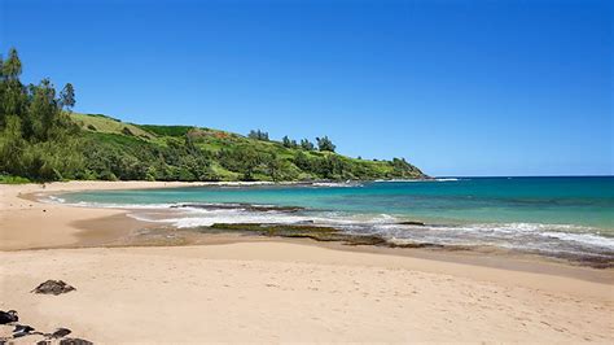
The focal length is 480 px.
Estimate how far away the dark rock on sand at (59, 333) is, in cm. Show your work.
Endpoints: (50, 334), (71, 330)
Real size ≈ 33.0 cm
Apparent size = sqrt((71 - 50)^2 + (334 - 330)^2) = 21 px
Distance = focal length * real size / apparent size = 480 * 33.0 / 21 = 754.3 cm
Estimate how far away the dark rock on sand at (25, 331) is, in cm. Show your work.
Endpoints: (12, 332), (34, 328)
Real size ≈ 34.4 cm
Apparent size = sqrt((34 - 12)^2 + (332 - 328)^2) = 22 px
Distance = focal length * real size / apparent size = 480 * 34.4 / 22 = 750.5 cm
